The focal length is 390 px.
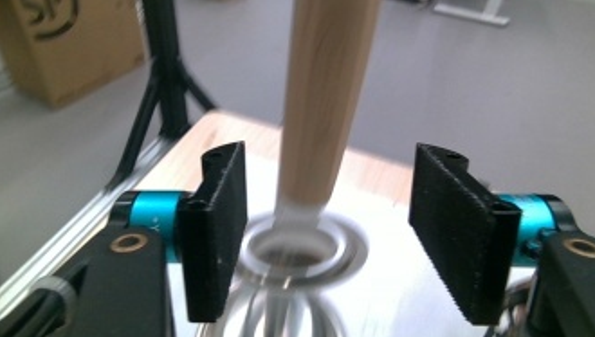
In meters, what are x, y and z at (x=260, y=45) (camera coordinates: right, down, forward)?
(-0.205, -0.674, 2.126)

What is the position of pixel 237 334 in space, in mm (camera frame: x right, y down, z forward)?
(-59, 160, 383)

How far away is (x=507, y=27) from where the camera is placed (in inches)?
102.48

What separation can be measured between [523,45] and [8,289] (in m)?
2.79

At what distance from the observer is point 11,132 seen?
147.8cm

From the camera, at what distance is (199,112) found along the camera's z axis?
5.465 ft

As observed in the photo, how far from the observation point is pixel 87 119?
1.57m

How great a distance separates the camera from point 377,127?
1.69m

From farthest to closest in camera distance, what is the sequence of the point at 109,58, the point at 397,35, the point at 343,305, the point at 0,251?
1. the point at 397,35
2. the point at 109,58
3. the point at 0,251
4. the point at 343,305

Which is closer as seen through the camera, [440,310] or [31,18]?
[440,310]

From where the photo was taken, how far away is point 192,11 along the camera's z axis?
237.1 cm

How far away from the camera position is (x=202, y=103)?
1.38 metres

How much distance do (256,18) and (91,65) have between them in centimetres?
108.2

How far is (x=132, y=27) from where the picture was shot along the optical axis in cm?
173.3

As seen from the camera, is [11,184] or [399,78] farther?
[399,78]

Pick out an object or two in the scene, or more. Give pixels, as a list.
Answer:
- tan wooden-looking handle (325,74)
- metal ring (307,251)

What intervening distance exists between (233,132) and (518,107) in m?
1.73

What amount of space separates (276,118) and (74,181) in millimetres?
801
